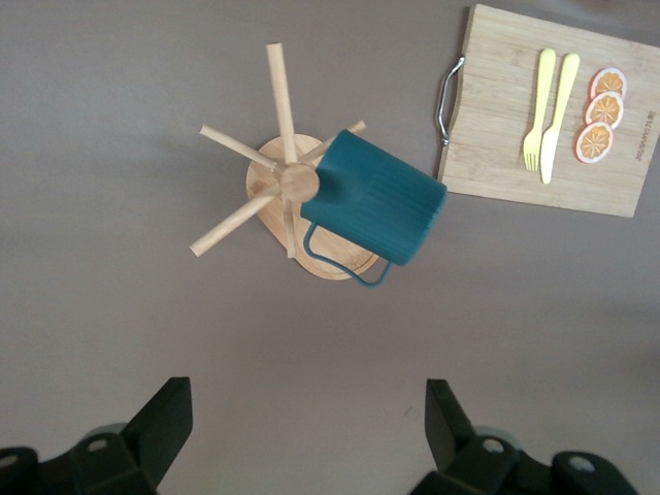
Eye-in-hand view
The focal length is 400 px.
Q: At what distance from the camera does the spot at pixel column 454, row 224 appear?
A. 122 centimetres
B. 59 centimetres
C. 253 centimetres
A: B
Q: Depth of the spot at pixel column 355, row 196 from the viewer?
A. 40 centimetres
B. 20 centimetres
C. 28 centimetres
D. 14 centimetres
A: C
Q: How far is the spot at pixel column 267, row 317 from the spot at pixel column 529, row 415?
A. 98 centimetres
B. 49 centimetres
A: B
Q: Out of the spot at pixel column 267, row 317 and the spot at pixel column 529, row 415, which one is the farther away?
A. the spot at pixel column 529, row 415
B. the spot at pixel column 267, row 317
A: A
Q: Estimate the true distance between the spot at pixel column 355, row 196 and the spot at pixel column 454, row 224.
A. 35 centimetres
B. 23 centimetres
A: A
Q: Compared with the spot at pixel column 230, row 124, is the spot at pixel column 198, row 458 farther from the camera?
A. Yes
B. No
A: A
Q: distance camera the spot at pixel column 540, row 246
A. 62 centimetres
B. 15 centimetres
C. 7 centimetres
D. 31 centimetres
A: A
